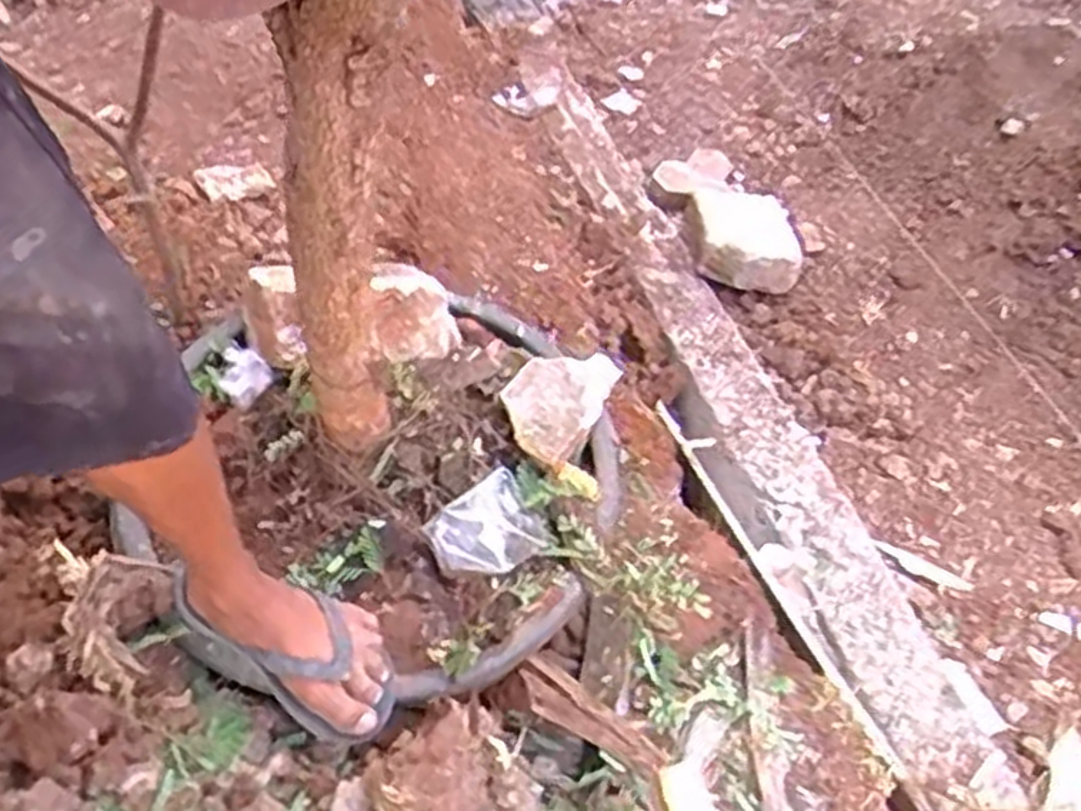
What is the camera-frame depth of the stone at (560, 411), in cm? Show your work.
Opposite edges: (604, 354), (534, 458)
Physical size across the view ≈ 14.3 cm
Size in pixels = √((604 - 534)² + (458 - 354)²) = 125 px
Focal length ≈ 950 px
Depth = focal length · physical size / size in pixels = 950 · 14.3 / 125 = 108.7 cm
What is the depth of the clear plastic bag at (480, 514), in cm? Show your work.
Opposite edges: (445, 574), (535, 512)
Physical size across the view ≈ 11.4 cm
Size in pixels = √((535 - 445)² + (574 - 512)²) = 109 px
Depth = focal length · physical size / size in pixels = 950 · 11.4 / 109 = 99.4 cm
